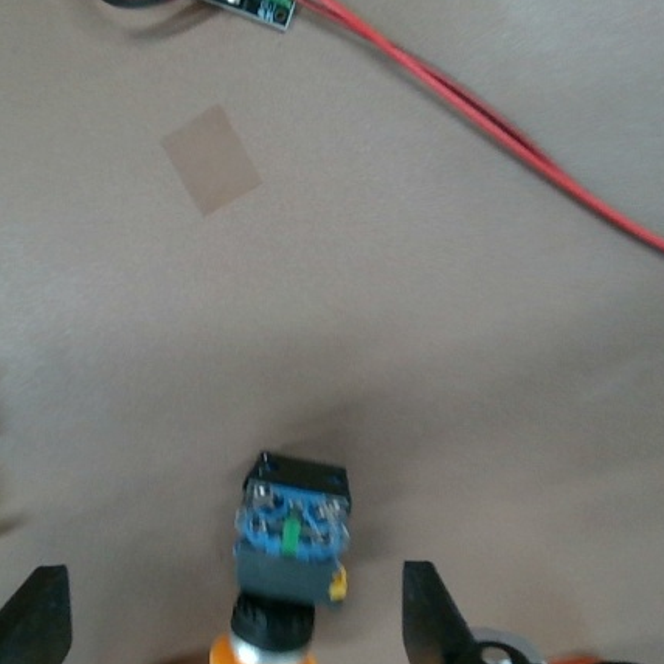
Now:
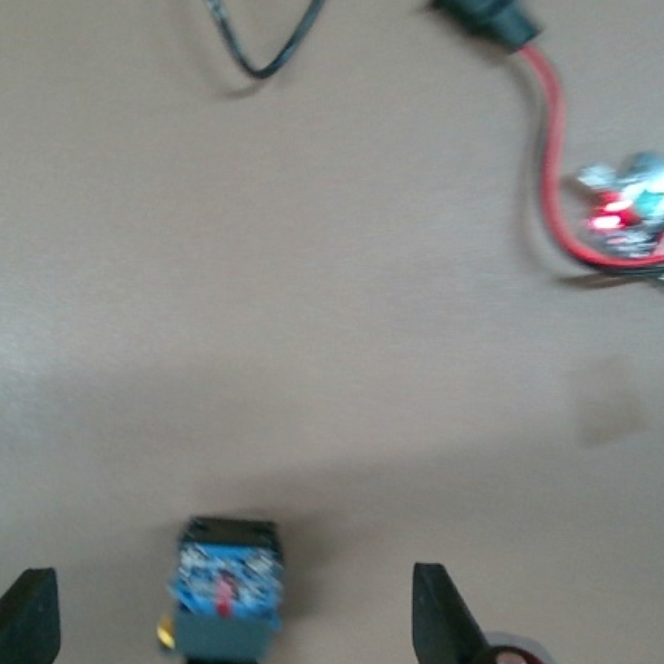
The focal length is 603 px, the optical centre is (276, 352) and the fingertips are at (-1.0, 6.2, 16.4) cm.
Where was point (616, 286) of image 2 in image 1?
[195, 26]
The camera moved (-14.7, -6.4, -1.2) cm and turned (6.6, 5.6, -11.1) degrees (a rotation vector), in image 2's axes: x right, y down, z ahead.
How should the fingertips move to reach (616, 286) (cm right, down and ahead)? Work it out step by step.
Same point in image 1: (195, 26)
Lens distortion: small
Without the rotation = (195, 26) rotated by (-6.6, -5.6, 11.1) degrees = (196, 93)
Shift in x = 196 - 616 = -420 px
Pixels from centre = 196 - 276 = -80 px
Depth = (focal length * move right - pixels from centre * move ahead) / shift = (603 * (-14.7) - (-80) * (-1.2)) / (-420) = (-8864.1 - 96) / (-420) = -8960.1 / (-420) = 21.3 cm
Right of the camera = (x - centre x) * depth / focal length = (616 - 276) * 21.3 / 603 = 12.0 cm
Down from the camera = (y - centre y) * depth / focal length = (286 - 352) * 21.3 / 603 = -2.3 cm
Offset = (right, down, depth) - fingertips = (12.0, -2.3, 21.3) - (-1.0, 6.2, 16.4) = (13.0, -8.5, 4.9) cm
Between the fingers? no
